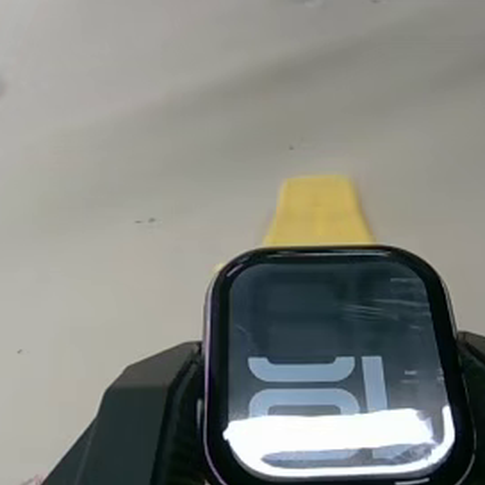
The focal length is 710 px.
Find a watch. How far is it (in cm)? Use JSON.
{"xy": [337, 412], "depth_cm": 8.6}
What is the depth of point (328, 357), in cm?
9.1
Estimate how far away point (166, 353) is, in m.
0.094
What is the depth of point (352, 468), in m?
0.081
